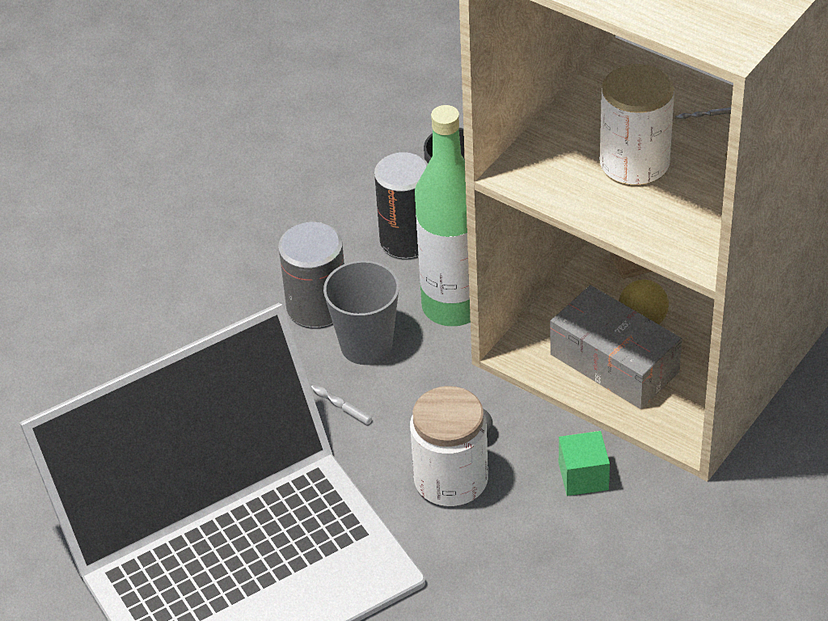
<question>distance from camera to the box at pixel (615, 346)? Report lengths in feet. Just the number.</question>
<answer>7.8</answer>
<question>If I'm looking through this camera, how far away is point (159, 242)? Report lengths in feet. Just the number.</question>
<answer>8.6</answer>
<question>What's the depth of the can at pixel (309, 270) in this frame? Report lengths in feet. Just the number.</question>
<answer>8.0</answer>
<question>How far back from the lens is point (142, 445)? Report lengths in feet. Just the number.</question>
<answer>7.4</answer>
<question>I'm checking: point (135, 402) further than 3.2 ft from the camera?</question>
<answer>Yes.</answer>
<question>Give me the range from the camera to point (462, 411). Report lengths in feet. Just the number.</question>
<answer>7.4</answer>
